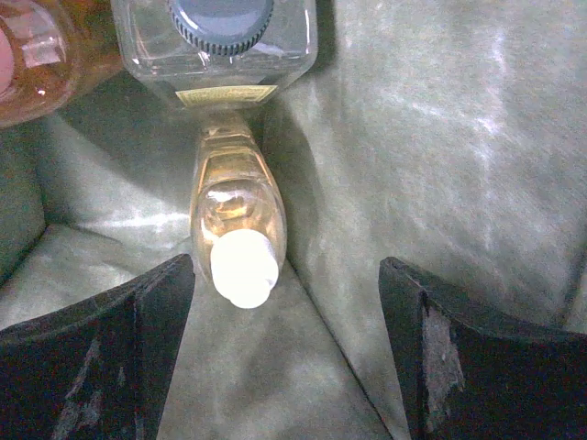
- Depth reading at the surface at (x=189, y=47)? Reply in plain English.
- I'd say 0.127m.
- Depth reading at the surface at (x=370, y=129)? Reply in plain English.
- I'd say 0.131m.
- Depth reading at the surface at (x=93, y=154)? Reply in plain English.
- I'd say 0.289m.
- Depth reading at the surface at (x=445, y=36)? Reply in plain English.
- I'd say 0.086m.
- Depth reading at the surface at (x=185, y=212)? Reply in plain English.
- I'd say 0.334m.
